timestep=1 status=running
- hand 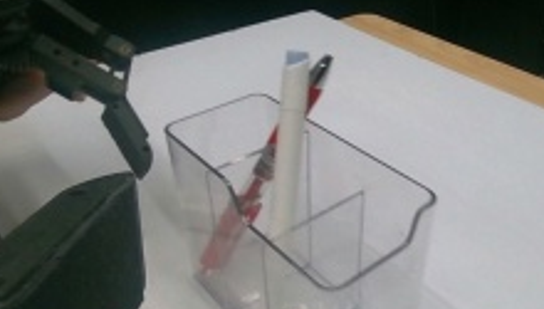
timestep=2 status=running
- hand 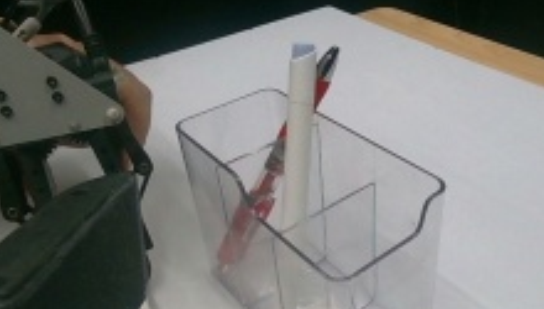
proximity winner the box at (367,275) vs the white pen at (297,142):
The box.
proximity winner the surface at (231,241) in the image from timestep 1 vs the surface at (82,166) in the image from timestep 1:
The surface at (231,241) in the image from timestep 1.
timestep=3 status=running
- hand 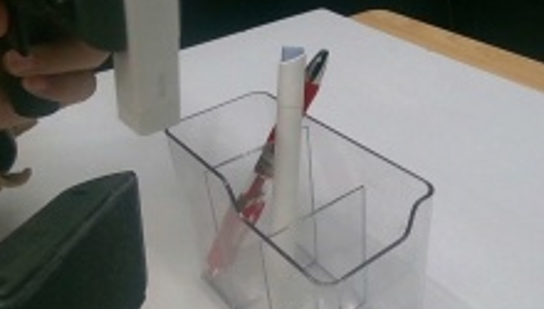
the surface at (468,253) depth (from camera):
32 cm.
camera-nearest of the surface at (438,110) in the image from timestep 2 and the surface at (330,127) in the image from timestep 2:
The surface at (330,127) in the image from timestep 2.
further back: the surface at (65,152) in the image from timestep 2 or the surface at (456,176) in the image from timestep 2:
The surface at (65,152) in the image from timestep 2.
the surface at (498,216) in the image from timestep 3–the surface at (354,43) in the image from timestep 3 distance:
33 cm.
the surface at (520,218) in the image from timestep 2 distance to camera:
34 cm.
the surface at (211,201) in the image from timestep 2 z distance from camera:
27 cm.
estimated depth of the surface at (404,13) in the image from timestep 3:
162 cm.
